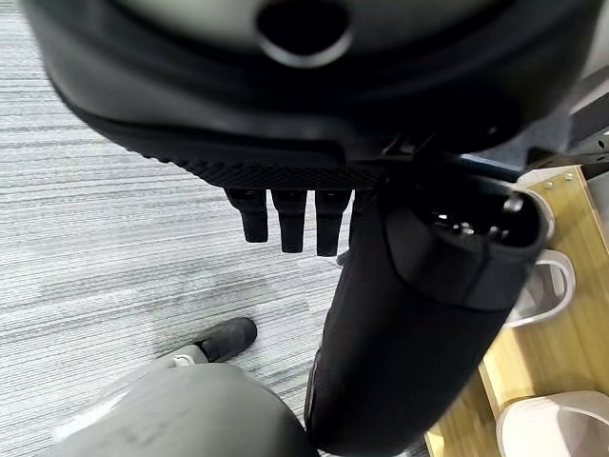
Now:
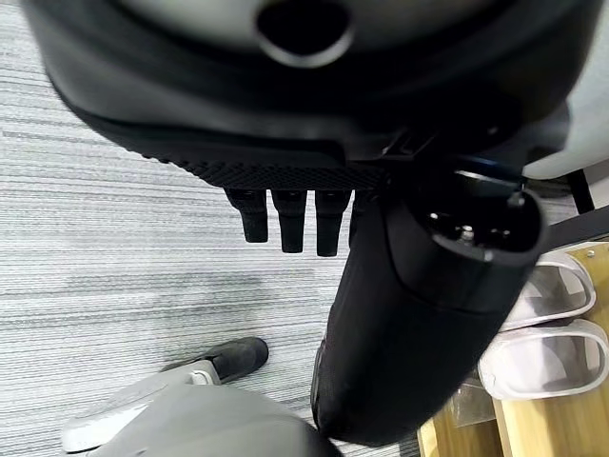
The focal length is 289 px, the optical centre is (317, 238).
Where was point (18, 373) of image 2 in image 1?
[9, 387]
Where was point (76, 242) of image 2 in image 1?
[41, 250]
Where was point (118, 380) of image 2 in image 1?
[111, 378]
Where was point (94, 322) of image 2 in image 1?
[75, 326]
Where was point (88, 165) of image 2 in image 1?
[37, 169]
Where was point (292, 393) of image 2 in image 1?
[286, 364]
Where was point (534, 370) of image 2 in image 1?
hidden
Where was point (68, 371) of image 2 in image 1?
[58, 378]
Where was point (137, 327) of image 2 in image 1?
[120, 324]
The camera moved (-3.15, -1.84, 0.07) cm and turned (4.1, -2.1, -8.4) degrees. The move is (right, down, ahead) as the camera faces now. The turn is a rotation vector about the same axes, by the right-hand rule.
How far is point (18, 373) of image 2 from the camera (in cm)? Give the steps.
Match in image 1: (9, 387)
Lens distortion: too large to triangulate
Depth by eye ≈ 45.5 cm
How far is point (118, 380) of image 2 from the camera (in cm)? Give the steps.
Match in image 1: (111, 378)
Lens distortion: small
With the camera's turn undone = (111, 378) rotated by (-4.1, 2.1, 8.4) degrees = (100, 369)
Shift in x = 100 − 118 = -18 px
Pixels from centre = 100 − 317 = -217 px
Depth = (focal length × move right − pixels from centre × move ahead) / shift = (289 × (-3.15) − (-217) × 0.07) / (-18) = (-910.35 − (-15.19)) / (-18) = -895.16 / (-18) = 49.7 cm
